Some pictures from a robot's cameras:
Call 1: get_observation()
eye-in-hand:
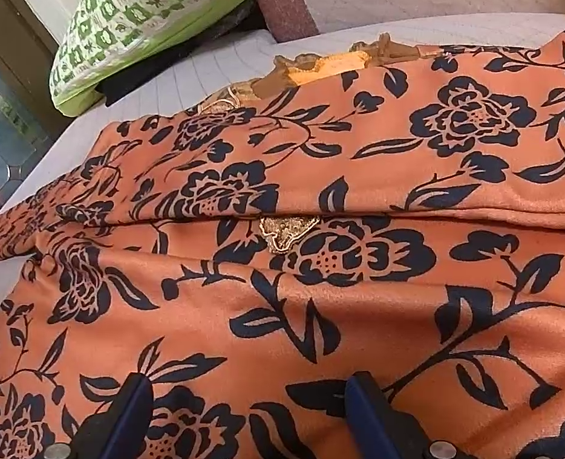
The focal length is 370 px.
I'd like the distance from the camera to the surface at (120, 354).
162 millimeters
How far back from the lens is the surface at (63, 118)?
1066 millimeters
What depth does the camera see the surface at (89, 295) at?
211 millimeters
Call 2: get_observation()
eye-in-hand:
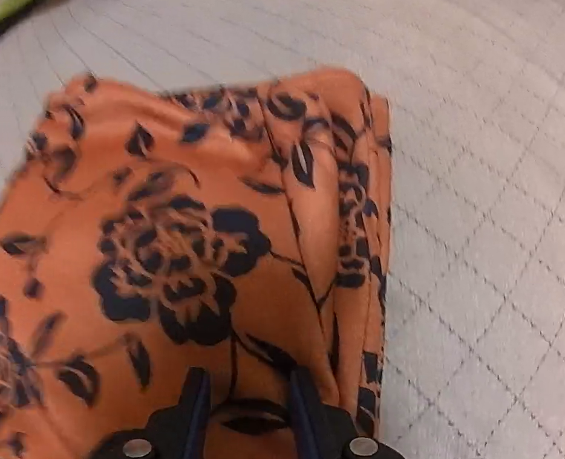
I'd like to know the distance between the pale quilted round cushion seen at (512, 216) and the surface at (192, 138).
183 millimeters
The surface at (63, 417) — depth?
119 millimeters
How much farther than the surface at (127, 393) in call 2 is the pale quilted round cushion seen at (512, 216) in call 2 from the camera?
61 millimeters
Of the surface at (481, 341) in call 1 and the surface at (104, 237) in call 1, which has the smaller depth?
The surface at (481, 341) in call 1
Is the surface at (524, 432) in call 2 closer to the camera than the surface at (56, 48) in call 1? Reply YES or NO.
YES
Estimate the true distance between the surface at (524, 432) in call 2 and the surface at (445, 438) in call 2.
42 millimeters
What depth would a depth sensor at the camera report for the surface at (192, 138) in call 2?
196 millimeters
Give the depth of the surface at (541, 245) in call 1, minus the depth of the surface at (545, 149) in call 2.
-82 millimeters
